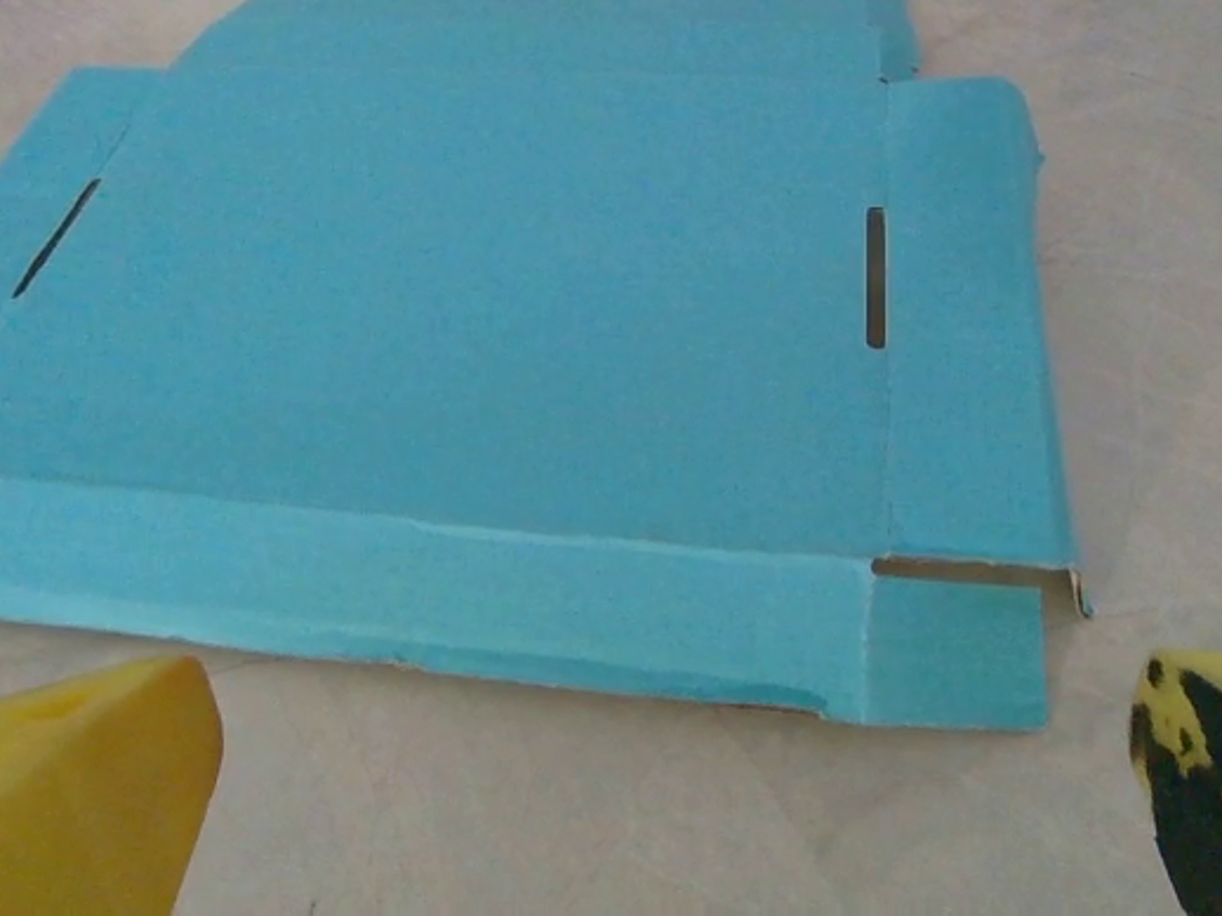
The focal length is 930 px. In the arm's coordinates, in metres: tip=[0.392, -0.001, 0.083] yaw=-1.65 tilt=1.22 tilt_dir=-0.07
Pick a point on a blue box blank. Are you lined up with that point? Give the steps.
Blue box blank: pixel (507, 283)
Where the gripper would land if it went straight down: (687, 893)
Offset right in the image ≈ -0.036 m
Offset up in the image ≈ 0.114 m
Image right, in the arm's axes = (cos(yaw), sin(yaw)) = (cos(-1.65), sin(-1.65)) = (-0.079, -0.997)
Image up, in the arm's axes = (-sin(yaw), cos(yaw)) = (0.997, -0.079)
Move = offset right * image right + offset up * image up = -0.036 * (-0.079, -0.997) + 0.114 * (0.997, -0.079) = (0.117, 0.027) m
New position = tip + move = (0.392, -0.001) + (0.117, 0.027) = (0.509, 0.026) m
Distance to move = sqrt(0.117^2 + 0.027^2) = 0.120 m
Lined up (within 0.02 m)? 0.120 >= 0.02, so no
